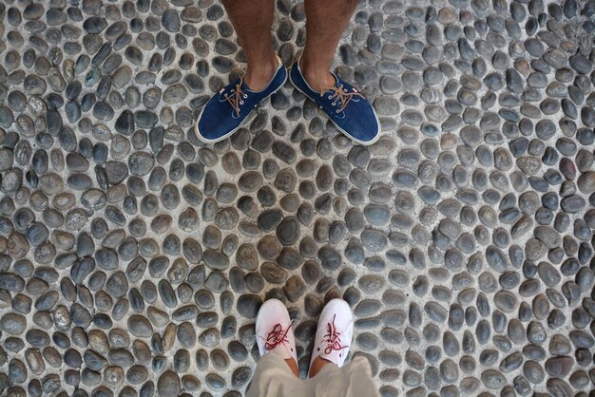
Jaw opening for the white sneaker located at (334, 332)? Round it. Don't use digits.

Ten centimetres

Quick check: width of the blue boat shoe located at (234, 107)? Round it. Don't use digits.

Eleven centimetres

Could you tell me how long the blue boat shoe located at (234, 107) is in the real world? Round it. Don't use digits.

Thirty centimetres

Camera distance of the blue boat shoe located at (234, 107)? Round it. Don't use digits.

Two hundred thirty centimetres

